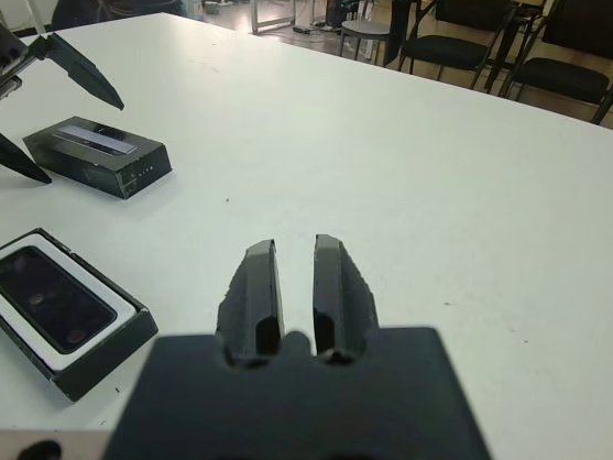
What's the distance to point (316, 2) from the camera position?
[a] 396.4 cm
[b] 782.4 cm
a
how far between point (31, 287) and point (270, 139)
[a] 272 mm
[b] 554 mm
a
